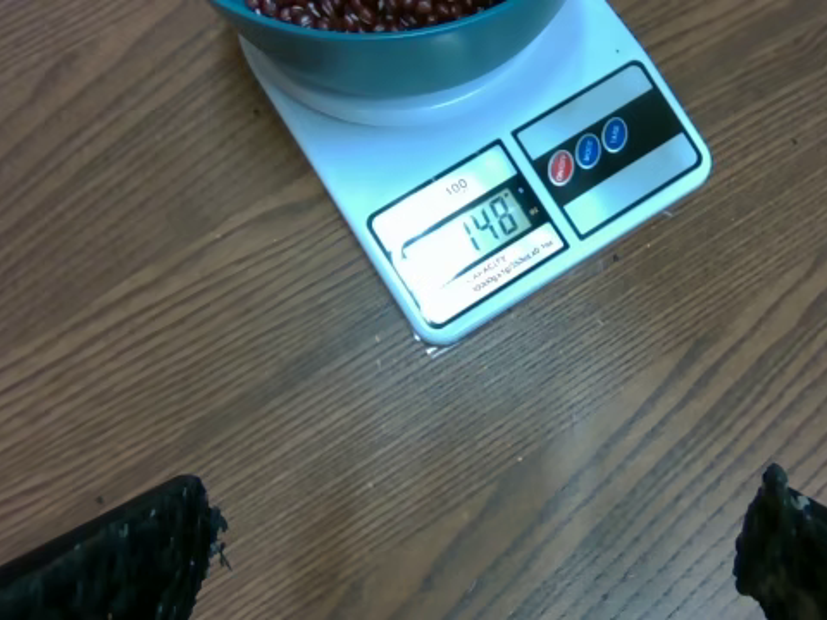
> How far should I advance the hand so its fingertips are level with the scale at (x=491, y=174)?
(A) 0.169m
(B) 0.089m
(A) 0.169m
